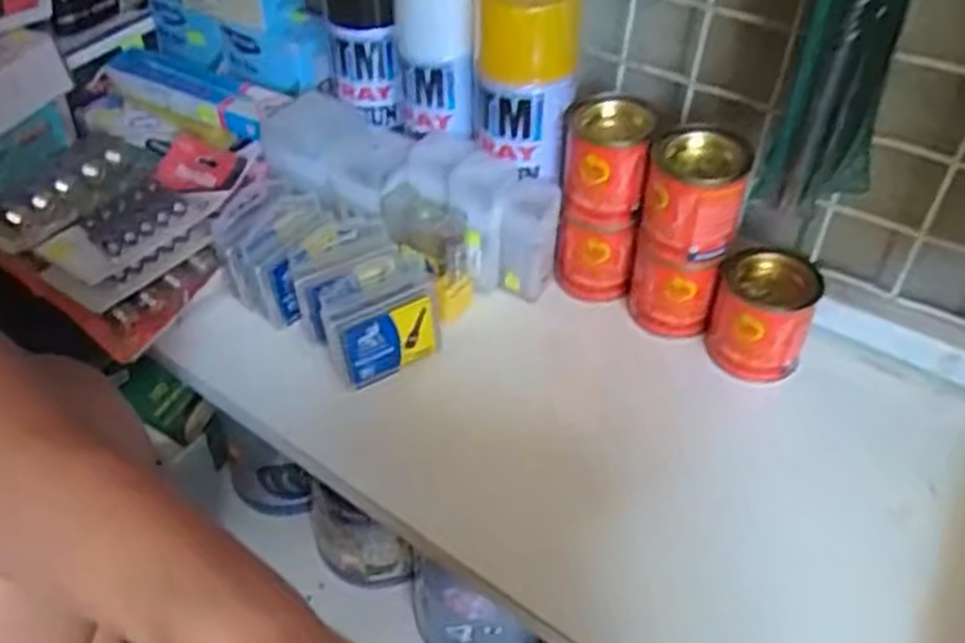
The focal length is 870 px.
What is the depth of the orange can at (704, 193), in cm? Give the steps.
Edge pixels: (697, 125), (697, 261)
Actual span ≈ 8.2 cm
Apparent span = 261 - 125 = 136 px
Distance from the camera = focal length × actual span / apparent span = 870 × 8.2 / 136 = 52.5 cm
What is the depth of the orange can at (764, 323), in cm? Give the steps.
Edge pixels: (763, 247), (763, 383)
Actual span ≈ 8.4 cm
Apparent span = 383 - 247 = 136 px
Distance from the camera = focal length × actual span / apparent span = 870 × 8.4 / 136 = 53.7 cm
